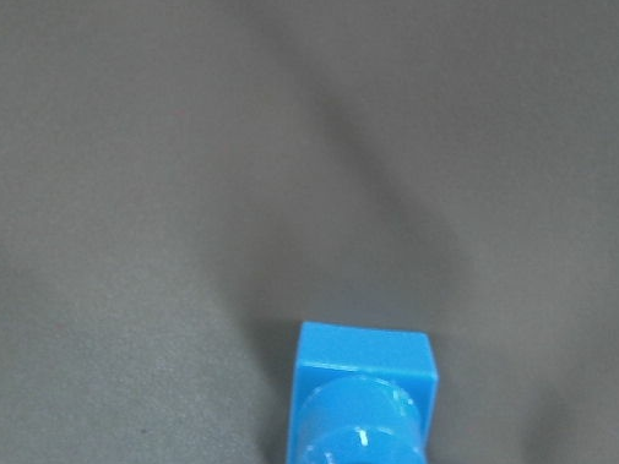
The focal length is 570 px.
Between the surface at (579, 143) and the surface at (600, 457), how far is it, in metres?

0.090 metres

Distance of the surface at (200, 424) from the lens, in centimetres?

15.6 centimetres

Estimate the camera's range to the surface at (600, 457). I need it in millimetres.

154 millimetres

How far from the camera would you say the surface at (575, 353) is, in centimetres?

14.4 centimetres

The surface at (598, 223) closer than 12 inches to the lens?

Yep

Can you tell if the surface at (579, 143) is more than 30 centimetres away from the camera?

Nope

